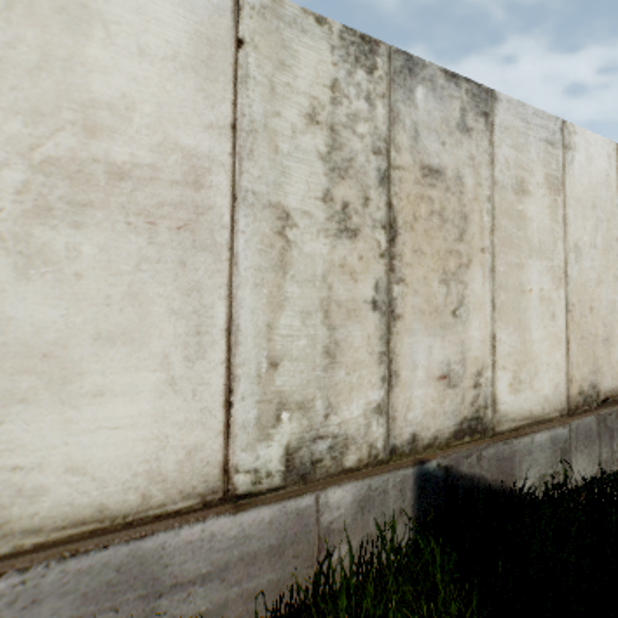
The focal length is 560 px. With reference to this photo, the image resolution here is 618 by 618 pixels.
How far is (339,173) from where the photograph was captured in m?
3.61

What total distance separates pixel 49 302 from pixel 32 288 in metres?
0.09

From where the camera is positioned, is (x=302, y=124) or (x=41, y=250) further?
(x=302, y=124)

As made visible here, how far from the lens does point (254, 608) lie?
3270 mm

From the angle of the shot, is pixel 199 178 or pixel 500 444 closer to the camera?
pixel 199 178

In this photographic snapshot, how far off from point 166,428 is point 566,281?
4.12 metres

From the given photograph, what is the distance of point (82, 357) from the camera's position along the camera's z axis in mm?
2733

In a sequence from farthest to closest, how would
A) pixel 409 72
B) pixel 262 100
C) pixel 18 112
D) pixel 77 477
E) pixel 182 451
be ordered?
pixel 409 72, pixel 262 100, pixel 182 451, pixel 77 477, pixel 18 112

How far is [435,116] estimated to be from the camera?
13.6 feet

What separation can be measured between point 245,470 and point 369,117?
2.40 metres

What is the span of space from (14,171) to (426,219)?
2.69 m

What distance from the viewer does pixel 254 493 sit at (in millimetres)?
3295

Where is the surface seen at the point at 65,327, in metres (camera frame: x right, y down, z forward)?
(-1.10, 0.07, 2.68)

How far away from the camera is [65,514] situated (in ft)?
8.92

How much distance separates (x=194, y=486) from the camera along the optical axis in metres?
3.08

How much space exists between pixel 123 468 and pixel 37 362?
660 mm

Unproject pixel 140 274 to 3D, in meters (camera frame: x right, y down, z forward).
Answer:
(-0.83, -0.18, 2.87)

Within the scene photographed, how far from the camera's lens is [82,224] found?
8.89ft

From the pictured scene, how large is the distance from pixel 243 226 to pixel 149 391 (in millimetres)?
1020

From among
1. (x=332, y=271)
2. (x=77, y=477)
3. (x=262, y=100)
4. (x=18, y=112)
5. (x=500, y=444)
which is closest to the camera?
(x=18, y=112)

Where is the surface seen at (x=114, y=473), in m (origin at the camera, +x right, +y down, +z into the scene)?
(-0.92, 0.78, 2.84)

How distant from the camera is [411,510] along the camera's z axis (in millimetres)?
4001
